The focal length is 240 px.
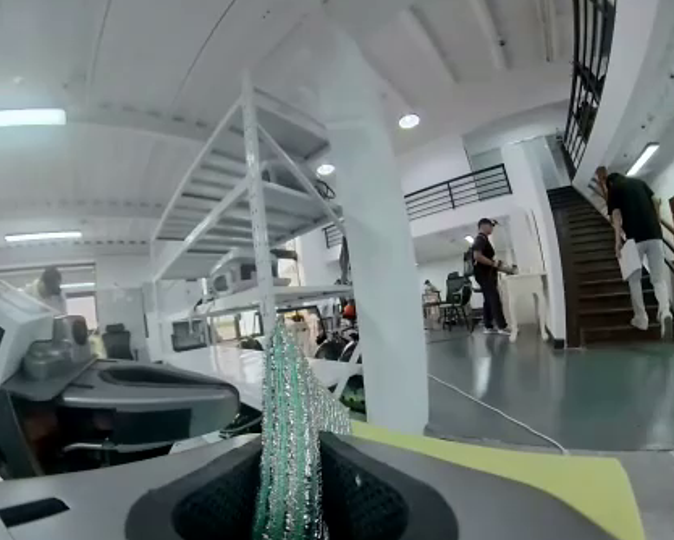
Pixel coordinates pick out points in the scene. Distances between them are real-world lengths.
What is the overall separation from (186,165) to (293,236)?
2.186m

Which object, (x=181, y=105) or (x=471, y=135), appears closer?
(x=181, y=105)

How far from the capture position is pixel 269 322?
778 millimetres

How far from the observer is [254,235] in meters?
0.825

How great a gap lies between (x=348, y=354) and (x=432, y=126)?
6.188 m

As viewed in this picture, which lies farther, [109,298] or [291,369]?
[109,298]

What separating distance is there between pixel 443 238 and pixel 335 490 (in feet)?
21.515

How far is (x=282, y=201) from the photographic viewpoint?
1088 mm

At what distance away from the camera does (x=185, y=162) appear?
2566mm

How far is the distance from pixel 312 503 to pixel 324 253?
6107mm

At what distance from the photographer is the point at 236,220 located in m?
1.175

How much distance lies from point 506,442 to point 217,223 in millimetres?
1714

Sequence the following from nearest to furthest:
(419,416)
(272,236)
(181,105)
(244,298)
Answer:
(244,298) < (419,416) < (272,236) < (181,105)

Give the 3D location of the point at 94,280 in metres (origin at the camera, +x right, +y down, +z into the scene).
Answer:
(-4.817, -0.018, 3.514)

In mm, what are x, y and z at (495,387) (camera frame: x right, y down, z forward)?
(1124, 749, 1450)

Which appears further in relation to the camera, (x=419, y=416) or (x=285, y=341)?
(x=419, y=416)

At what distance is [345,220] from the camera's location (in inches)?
44.89

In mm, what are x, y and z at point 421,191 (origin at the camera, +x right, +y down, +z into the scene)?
(2099, -1971, 6116)

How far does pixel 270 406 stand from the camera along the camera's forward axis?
3.33 inches

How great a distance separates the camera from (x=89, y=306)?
127.88 inches

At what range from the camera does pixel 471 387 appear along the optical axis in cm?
152.7

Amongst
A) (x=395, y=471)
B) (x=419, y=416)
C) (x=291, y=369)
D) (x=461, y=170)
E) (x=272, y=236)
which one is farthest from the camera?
(x=461, y=170)

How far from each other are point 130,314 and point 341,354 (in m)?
4.789
